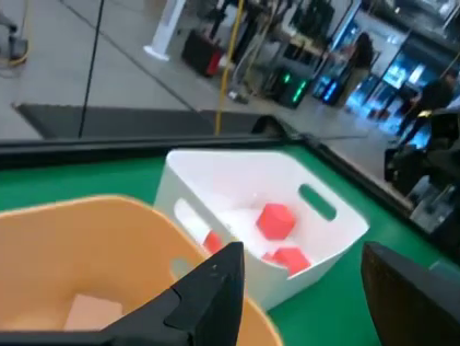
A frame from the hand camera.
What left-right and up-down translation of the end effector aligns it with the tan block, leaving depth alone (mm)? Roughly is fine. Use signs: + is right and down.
-122, +91
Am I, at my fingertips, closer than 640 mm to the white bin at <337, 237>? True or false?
True.
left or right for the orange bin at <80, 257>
left
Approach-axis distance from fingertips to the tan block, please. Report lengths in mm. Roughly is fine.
92
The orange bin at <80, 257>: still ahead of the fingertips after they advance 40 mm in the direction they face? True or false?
True.
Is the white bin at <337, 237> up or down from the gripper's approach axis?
down
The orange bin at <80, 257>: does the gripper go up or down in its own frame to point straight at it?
down
